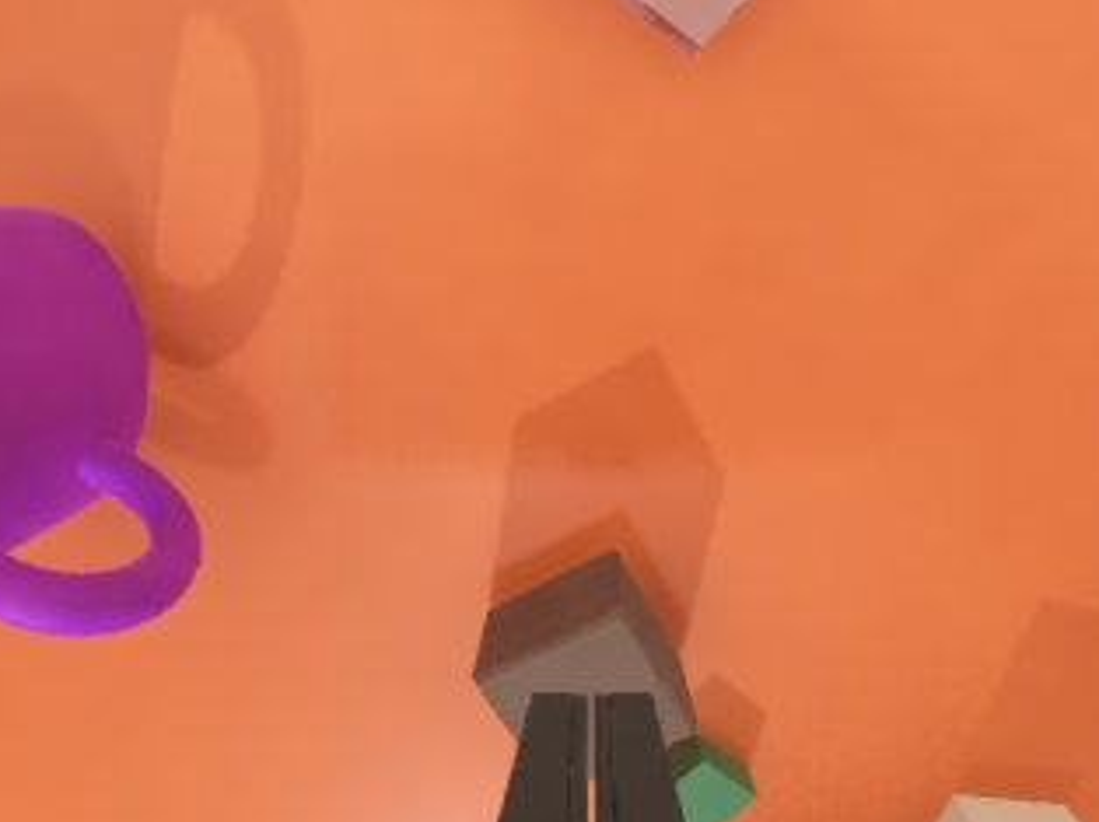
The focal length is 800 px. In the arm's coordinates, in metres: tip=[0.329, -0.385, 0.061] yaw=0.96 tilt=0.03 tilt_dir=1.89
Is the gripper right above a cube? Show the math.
Cube: pixel (582, 648)
Where the gripper would land: (585, 534)
Offset right in the image ~ 0.000 m
Offset up in the image ~ -0.010 m
Image right, in the arm's axes = (cos(yaw), sin(yaw)) = (cos(0.96), sin(0.96)) = (0.574, 0.819)
Image up, in the arm's axes = (-sin(yaw), cos(yaw)) = (-0.819, 0.574)
Move = offset right * image right + offset up * image up = 0.000 * (0.574, 0.819) + (-0.010) * (-0.819, 0.574) = (0.008, -0.006) m
Goal = tip + move = (0.329, -0.385) + (0.008, -0.006) = (0.337, -0.391) m
Length of the move = sqrt(0.008**2 + (-0.006)**2) = 0.010 m
Lined up (within 0.02 m)? 0.010 < 0.02, so yes
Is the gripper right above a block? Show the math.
Block: pixel (708, 785)
Where the gripper would land: (585, 534)
Offset right in the image ~ 0.028 m
Offset up in the image ~ -0.057 m
Image right, in the arm's axes = (cos(yaw), sin(yaw)) = (cos(0.96), sin(0.96)) = (0.574, 0.819)
Image up, in the arm's axes = (-sin(yaw), cos(yaw)) = (-0.819, 0.574)
Move = offset right * image right + offset up * image up = 0.028 * (0.574, 0.819) + (-0.057) * (-0.819, 0.574) = (0.063, -0.010) m
Goal = tip + move = (0.329, -0.385) + (0.063, -0.010) = (0.392, -0.395) m
Length of the move = sqrt(0.063**2 + (-0.010)**2) = 0.064 m
Lined up (within 0.02 m)? 0.064 >= 0.02, so no
